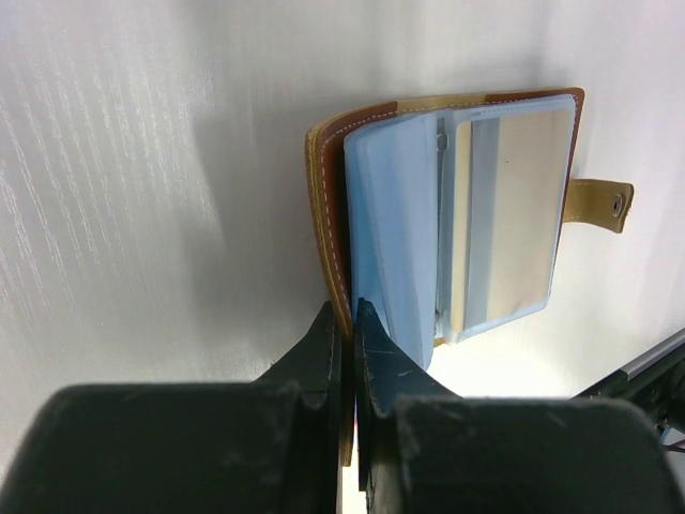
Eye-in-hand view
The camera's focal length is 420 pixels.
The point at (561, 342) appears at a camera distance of 10.0 in.
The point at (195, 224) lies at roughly 4.5 in from the camera.
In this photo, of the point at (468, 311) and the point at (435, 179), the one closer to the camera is the point at (435, 179).
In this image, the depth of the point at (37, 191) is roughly 3.7 in.
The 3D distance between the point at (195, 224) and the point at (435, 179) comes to 2.9 in.
